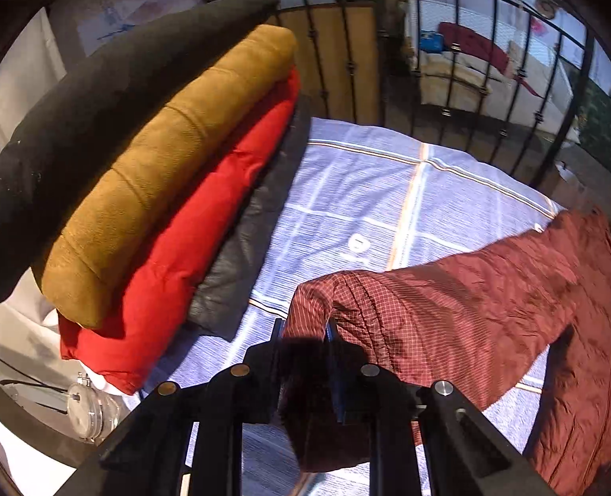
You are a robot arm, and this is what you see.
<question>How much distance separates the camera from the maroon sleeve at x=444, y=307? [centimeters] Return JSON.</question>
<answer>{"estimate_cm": 18}</answer>
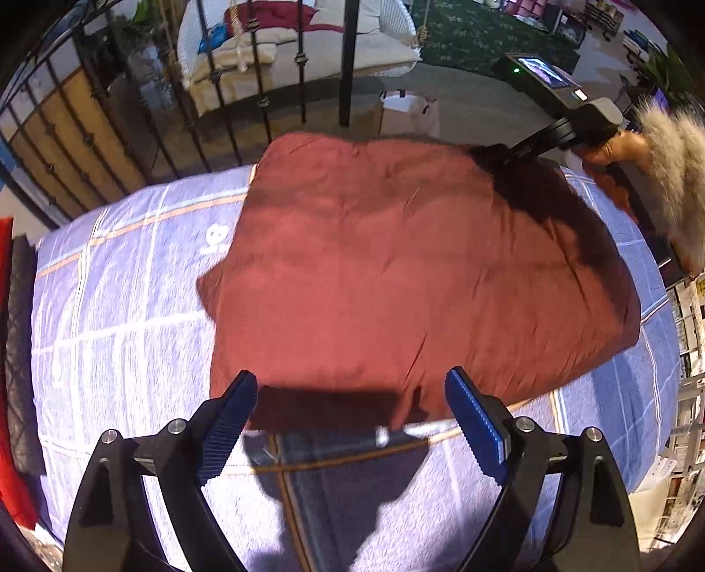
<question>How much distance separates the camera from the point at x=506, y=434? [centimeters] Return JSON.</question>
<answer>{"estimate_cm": 7}</answer>
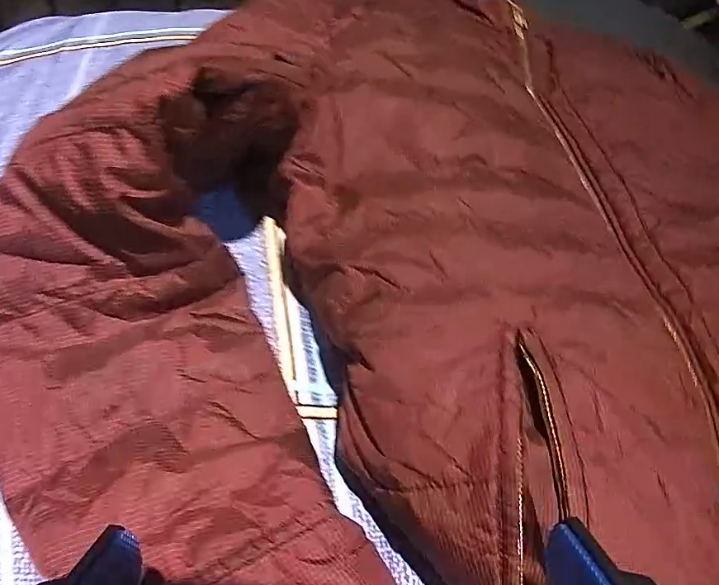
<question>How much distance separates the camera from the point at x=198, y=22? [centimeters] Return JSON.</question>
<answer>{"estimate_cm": 35}</answer>
